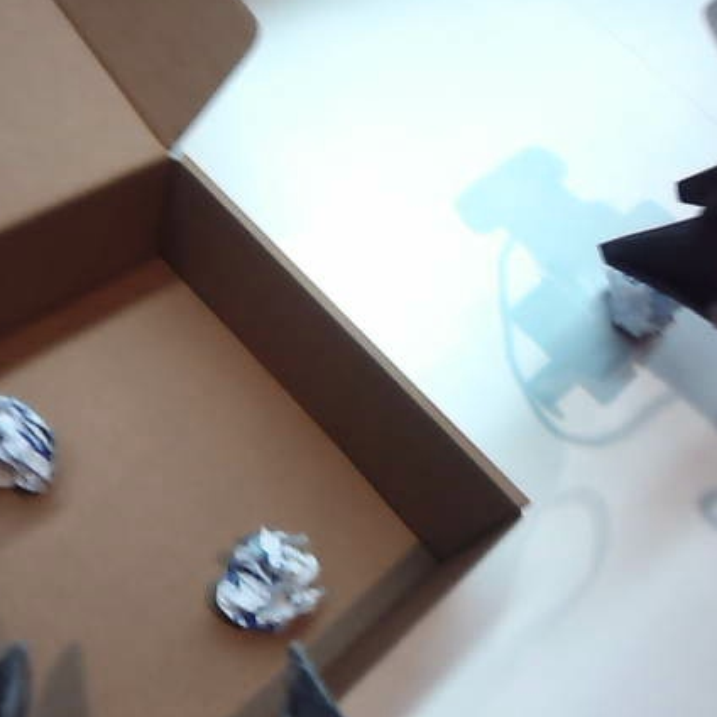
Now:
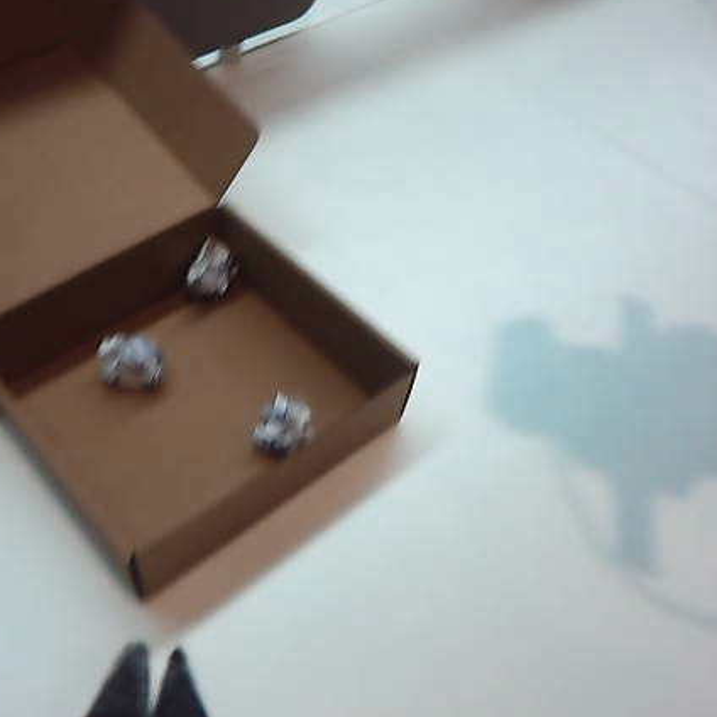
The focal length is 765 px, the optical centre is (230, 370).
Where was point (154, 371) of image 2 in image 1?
[36, 468]
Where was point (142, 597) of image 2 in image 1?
out of view
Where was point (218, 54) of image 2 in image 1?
out of view
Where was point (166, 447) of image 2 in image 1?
[56, 615]
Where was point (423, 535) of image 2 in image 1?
out of view
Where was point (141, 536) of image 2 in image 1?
out of view
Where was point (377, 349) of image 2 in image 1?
[454, 465]
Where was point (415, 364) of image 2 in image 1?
[533, 513]
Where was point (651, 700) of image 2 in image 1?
out of view
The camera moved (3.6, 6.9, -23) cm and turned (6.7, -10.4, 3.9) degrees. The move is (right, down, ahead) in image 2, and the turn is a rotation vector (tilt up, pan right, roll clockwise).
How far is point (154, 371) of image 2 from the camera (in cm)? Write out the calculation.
In image 1: (36, 468)
Lens distortion: small
With the camera's turn undone = (36, 468) rotated by (-6.7, 10.4, -3.9) degrees = (186, 565)
Parallax in y = 565 - 371 = 194 px
Pixels from centre = 565 - 370 = 195 px
Depth = (focal length * move down - pixels from centre * move ahead) / parallax = (765 * 6.9 - 195 * (-23)) / 194 = (5278.5 - (-4485)) / 194 = 9763.5 / 194 = 50.3 cm
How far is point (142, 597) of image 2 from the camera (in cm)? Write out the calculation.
In image 1: out of view, so can't triangulate
Estimated depth: about 42.9 cm
